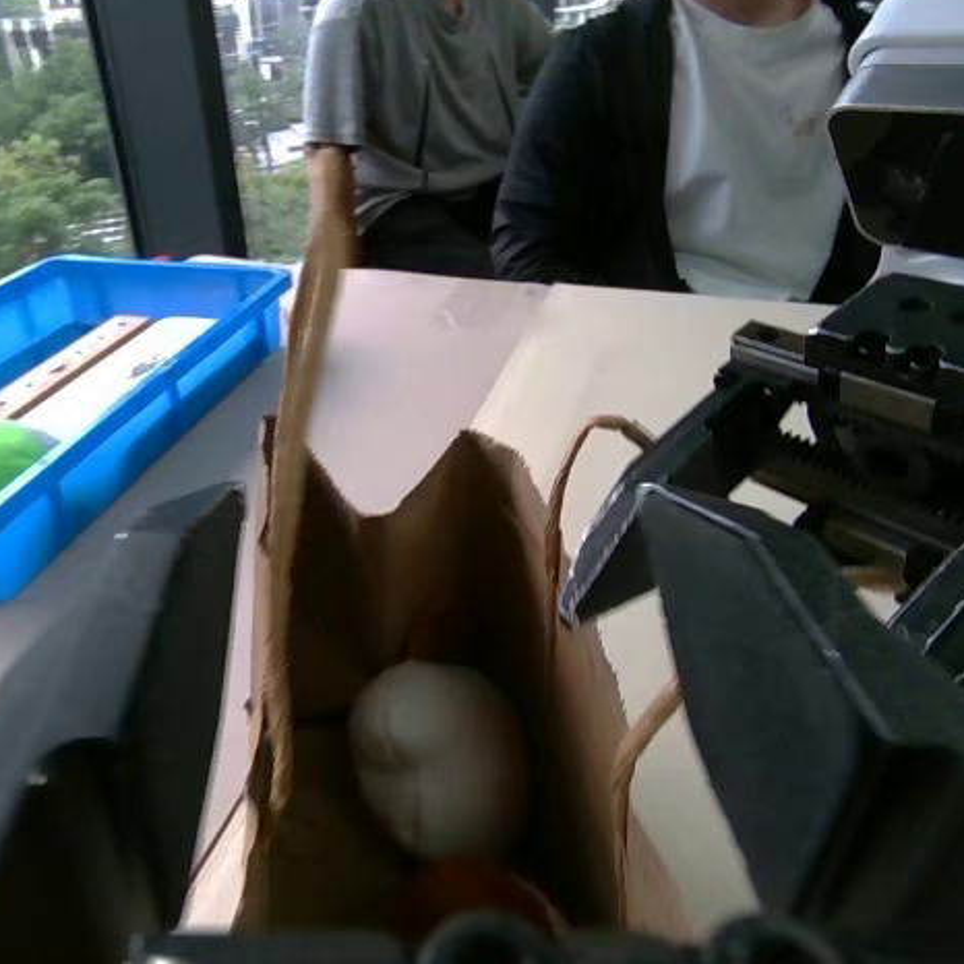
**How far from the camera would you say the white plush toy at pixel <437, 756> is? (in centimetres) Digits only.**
22.9

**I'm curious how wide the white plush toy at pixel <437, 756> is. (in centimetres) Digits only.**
5.1

